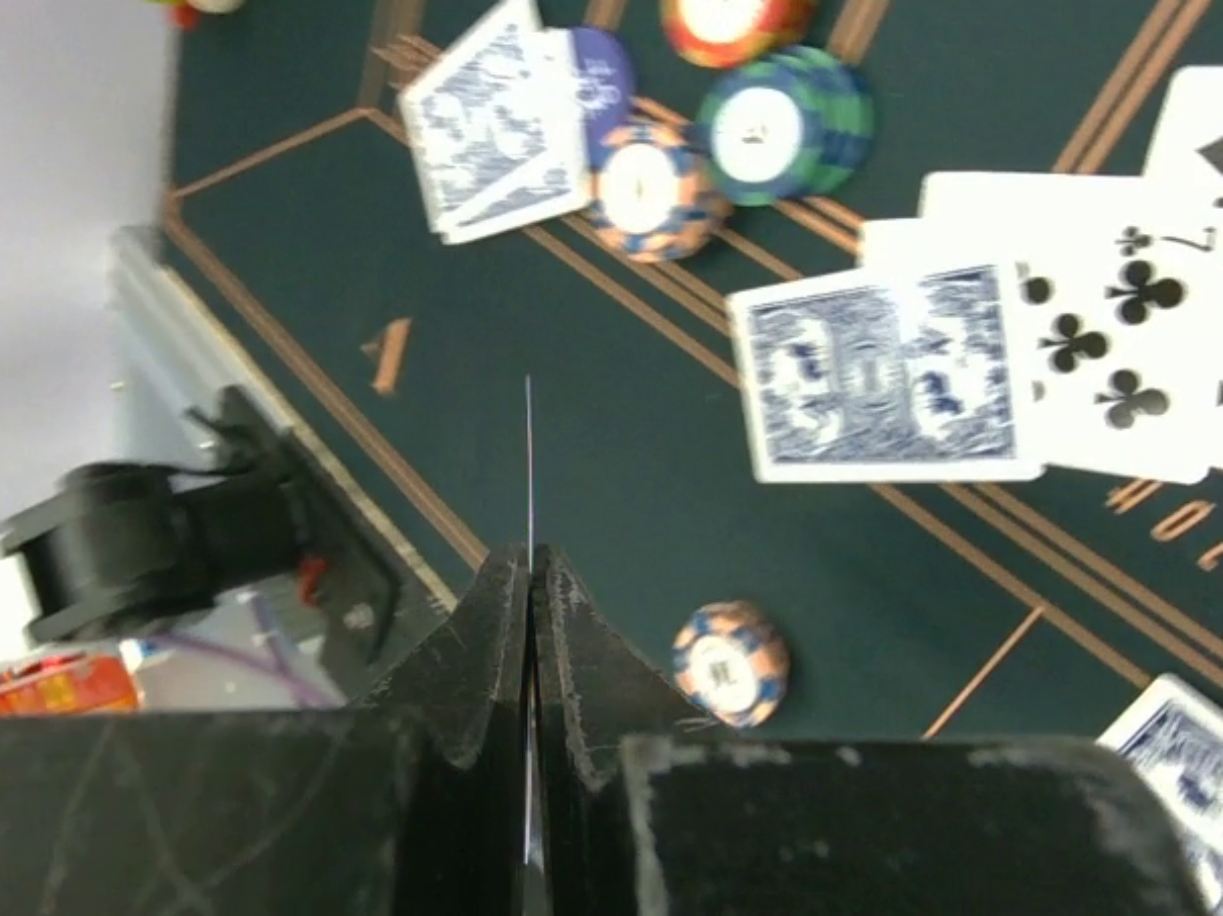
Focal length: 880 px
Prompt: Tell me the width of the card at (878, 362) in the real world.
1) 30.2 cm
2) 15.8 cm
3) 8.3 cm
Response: 3

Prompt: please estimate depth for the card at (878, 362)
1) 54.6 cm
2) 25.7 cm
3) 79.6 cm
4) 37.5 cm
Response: 2

